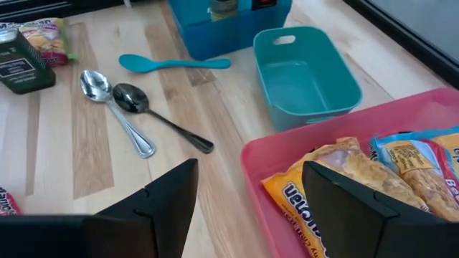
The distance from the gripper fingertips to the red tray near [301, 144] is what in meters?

0.159 m away.

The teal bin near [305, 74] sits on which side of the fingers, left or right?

Right!

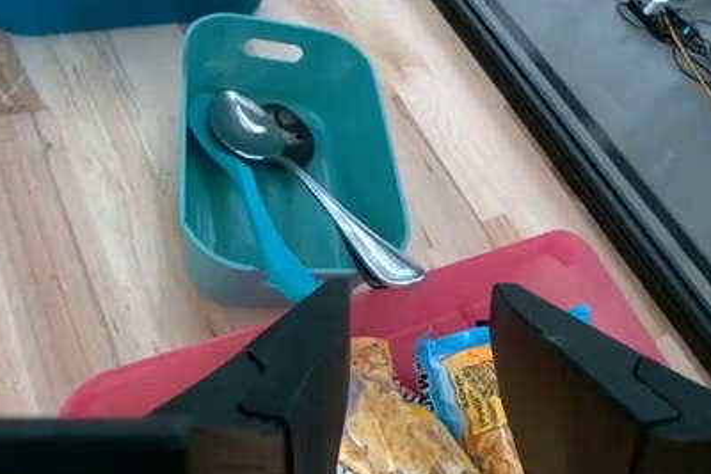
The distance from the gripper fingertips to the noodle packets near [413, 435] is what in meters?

0.144 m away.

